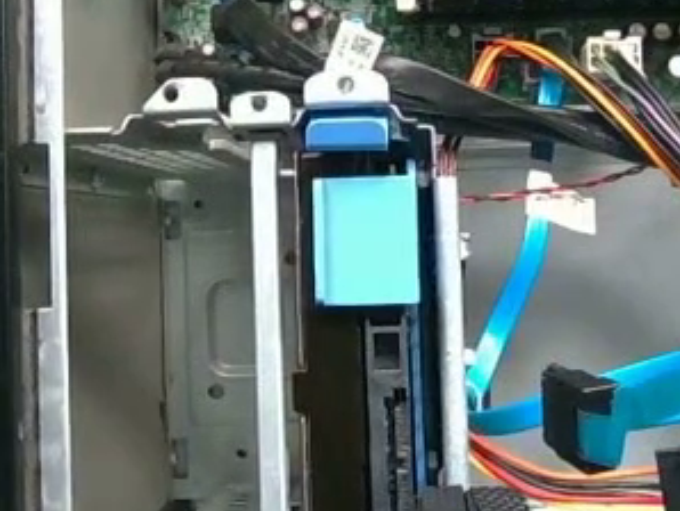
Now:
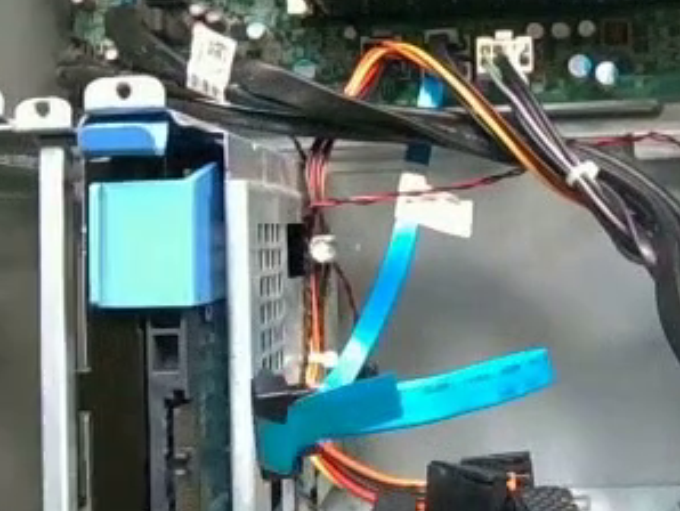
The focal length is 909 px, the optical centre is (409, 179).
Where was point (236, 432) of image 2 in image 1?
[450, 430]
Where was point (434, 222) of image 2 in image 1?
[562, 219]
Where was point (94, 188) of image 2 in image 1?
[317, 183]
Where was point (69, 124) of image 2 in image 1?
[287, 119]
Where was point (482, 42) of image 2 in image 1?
[593, 41]
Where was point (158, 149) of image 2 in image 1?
[385, 144]
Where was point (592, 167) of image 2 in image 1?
out of view
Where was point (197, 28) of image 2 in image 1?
[343, 23]
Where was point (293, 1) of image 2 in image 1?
out of view
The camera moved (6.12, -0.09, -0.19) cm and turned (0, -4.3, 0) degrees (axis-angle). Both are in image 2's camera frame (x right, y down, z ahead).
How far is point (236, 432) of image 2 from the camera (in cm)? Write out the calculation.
Same point in image 1: (450, 430)
Lens distortion: small
With the camera's turn undone = (450, 430) rotated by (0, 4.3, 0) degrees = (519, 432)
Shift in x = 519 - 236 = 283 px
Pixels from centre = 519 - 409 = 110 px
Depth = (focal length * move right - pixels from centre * move ahead) / shift = (909 * 6.12 - 110 * (-0.19)) / 283 = (5563.08 - (-20.9)) / 283 = 5583.98 / 283 = 19.7 cm
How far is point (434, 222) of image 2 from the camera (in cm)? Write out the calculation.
Same point in image 1: (562, 219)
Lens distortion: small
With the camera's turn undone = (562, 219) rotated by (0, 4.3, 0) degrees = (633, 220)
Shift in x = 633 - 434 = 199 px
Pixels from centre = 633 - 409 = 224 px
Depth = (focal length * move right - pixels from centre * move ahead) / shift = (909 * 6.12 - 224 * (-0.19)) / 199 = (5563.08 - (-42.56)) / 199 = 5605.64 / 199 = 28.2 cm
